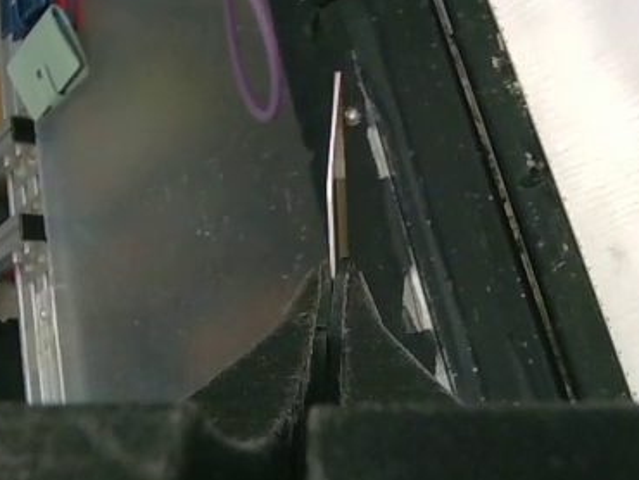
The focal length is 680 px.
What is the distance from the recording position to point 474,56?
38.2 centimetres

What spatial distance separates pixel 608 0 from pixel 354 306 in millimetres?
282

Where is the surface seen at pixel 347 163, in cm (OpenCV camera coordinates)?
(1.9, -5.1, 44.2)

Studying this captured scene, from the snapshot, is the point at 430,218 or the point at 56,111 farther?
the point at 56,111

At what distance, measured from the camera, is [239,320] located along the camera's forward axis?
1.688ft

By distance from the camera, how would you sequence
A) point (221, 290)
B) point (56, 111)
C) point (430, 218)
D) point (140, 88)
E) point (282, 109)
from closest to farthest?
point (430, 218) → point (282, 109) → point (221, 290) → point (140, 88) → point (56, 111)

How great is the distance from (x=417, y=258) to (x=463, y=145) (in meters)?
0.072

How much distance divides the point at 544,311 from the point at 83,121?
524 millimetres

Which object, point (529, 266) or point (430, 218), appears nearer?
point (529, 266)

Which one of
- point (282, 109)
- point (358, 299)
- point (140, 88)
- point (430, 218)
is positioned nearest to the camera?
point (358, 299)

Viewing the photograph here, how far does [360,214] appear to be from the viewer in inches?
17.07

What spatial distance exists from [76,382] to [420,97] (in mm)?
464

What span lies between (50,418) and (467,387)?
361 millimetres

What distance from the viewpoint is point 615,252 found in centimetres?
32.0

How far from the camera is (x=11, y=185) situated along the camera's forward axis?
77.7 centimetres

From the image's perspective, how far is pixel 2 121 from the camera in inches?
31.33

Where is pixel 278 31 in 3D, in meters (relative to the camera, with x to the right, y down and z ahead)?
(-0.030, -0.154, 0.495)

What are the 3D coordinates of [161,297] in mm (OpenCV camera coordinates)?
(-133, 48, 588)

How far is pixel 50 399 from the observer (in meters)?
0.707

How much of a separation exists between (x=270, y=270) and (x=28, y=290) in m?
0.372

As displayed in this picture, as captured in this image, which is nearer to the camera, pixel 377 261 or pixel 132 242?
pixel 377 261

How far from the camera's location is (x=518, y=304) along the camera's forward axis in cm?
35.7

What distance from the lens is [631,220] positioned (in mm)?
315
